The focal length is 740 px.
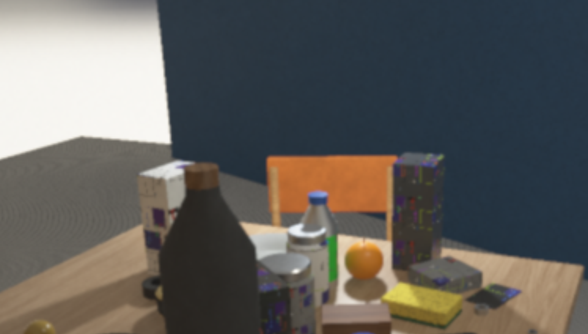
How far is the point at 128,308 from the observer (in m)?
1.113

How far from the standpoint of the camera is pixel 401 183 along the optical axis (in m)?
1.173

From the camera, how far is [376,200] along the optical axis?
2.408 meters

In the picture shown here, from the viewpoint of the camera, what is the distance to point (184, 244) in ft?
2.092

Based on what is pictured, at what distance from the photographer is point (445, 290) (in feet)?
3.590

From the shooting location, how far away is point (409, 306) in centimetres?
101.6

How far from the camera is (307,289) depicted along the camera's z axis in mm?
905
